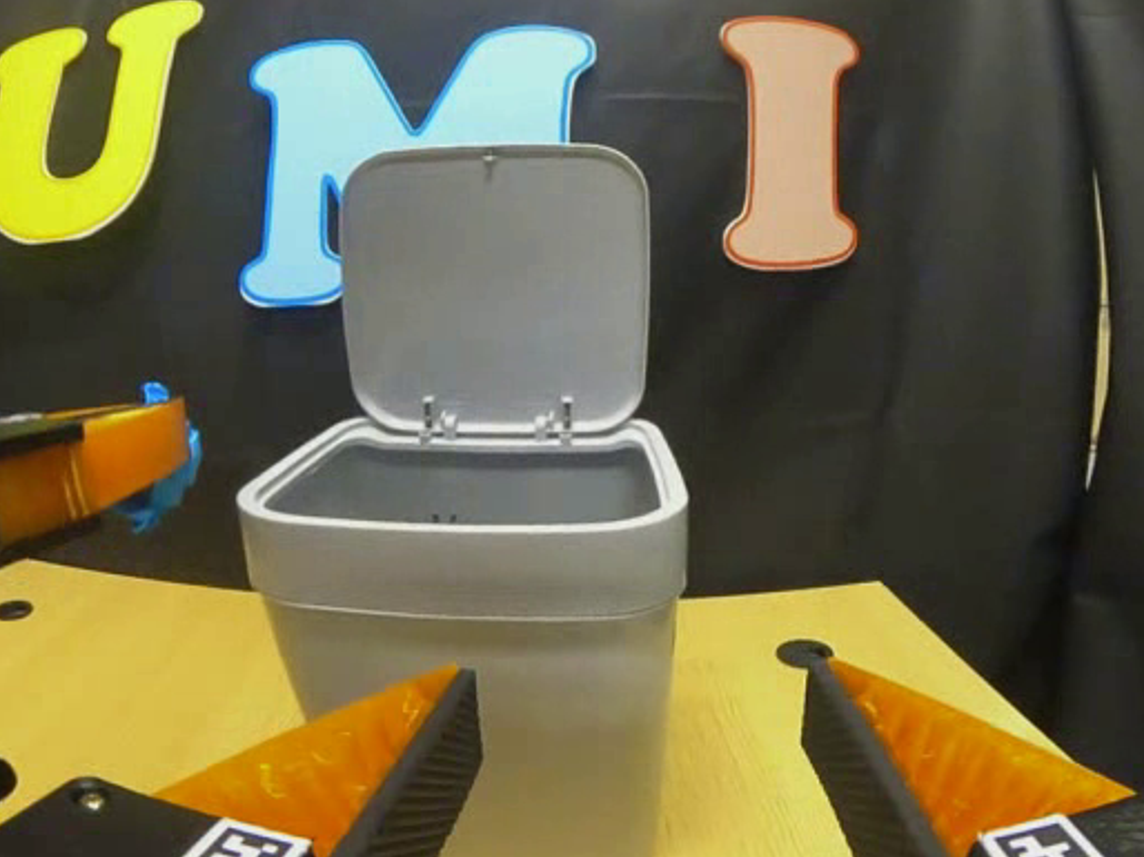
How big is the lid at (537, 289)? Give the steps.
Actual size ≈ 18.5 cm
Edges: (343, 289), (648, 289)
Apparent size = 648 − 343 = 305 px
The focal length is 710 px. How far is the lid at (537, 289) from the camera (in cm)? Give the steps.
Distance = focal length × actual size / apparent size = 710 × 18.5 / 305 = 43.1 cm
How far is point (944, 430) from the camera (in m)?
0.759
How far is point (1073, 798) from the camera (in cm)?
7.4
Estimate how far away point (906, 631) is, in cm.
60.9
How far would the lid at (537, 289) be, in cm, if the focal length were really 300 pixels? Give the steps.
Distance = focal length × actual size / apparent size = 300 × 18.5 / 305 = 18.2 cm
